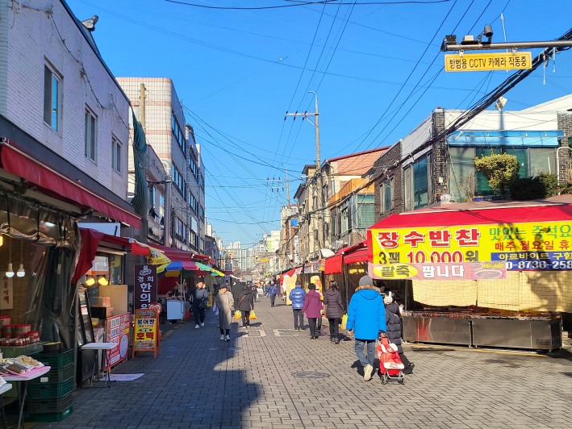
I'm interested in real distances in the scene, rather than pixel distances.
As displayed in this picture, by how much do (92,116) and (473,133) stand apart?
14072 mm

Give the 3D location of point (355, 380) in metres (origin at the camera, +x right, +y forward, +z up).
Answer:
(1.26, 9.54, -3.01)

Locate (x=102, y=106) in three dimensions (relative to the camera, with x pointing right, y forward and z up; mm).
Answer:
(-6278, 17917, 3703)

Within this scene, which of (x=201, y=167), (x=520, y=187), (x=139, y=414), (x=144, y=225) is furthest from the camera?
(x=201, y=167)

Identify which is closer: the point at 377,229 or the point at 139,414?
the point at 139,414

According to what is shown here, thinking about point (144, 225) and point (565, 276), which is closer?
point (565, 276)

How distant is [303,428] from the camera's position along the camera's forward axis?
6324mm

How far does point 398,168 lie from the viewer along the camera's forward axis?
2522 cm

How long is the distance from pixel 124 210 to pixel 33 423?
3.57 meters

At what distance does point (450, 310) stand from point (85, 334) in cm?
920

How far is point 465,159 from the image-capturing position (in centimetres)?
2046

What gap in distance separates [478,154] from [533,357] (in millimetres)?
10532

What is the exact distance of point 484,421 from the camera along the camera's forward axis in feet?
21.5

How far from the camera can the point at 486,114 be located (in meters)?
21.1

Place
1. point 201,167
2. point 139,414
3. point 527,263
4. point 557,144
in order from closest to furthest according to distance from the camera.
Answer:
point 139,414, point 527,263, point 557,144, point 201,167

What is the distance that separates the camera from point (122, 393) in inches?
334

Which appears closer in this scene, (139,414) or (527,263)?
(139,414)

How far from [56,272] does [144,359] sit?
16.4 ft

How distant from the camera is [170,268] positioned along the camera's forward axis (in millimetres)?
21371

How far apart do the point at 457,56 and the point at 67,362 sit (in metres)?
7.29

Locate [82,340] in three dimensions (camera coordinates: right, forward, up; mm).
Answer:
(-3506, 9052, -2177)

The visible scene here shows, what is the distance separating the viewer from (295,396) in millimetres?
8125

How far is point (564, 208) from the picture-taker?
11.6 meters
